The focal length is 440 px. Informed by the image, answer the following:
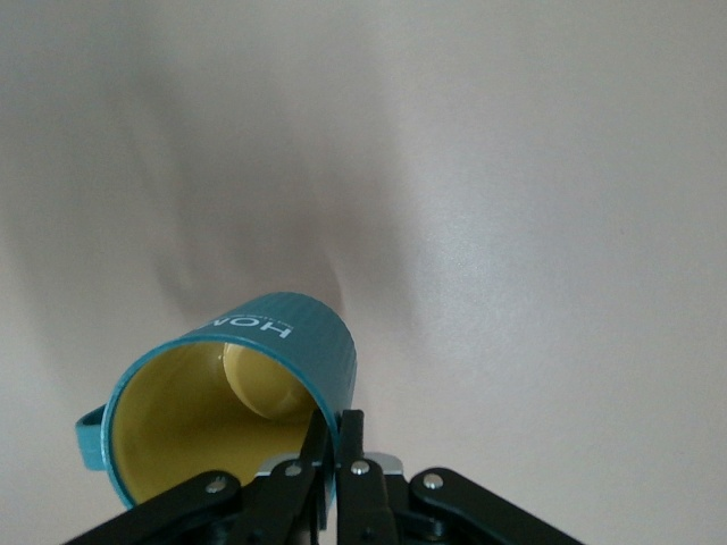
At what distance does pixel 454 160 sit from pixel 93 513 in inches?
14.04

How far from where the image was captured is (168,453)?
168 mm

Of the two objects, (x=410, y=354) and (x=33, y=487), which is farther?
(x=33, y=487)

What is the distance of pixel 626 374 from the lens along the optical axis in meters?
0.280

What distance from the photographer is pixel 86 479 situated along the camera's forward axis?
315mm

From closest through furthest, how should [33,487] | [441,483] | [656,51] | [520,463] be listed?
1. [441,483]
2. [656,51]
3. [520,463]
4. [33,487]

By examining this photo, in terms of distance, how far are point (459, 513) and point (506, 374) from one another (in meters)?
0.202

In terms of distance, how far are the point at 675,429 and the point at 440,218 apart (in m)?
0.206

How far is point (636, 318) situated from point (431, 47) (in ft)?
0.693

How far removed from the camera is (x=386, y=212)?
0.911 feet

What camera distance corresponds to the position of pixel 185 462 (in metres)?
0.172

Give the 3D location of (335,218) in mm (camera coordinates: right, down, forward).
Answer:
(-19, -35, 280)

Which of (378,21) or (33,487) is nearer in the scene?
(378,21)

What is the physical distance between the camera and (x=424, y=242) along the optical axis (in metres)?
0.278

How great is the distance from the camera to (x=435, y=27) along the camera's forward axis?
0.262 m

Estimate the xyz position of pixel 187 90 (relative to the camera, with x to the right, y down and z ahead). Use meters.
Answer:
(-0.113, -0.117, 0.276)

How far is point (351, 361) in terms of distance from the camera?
20.7 cm
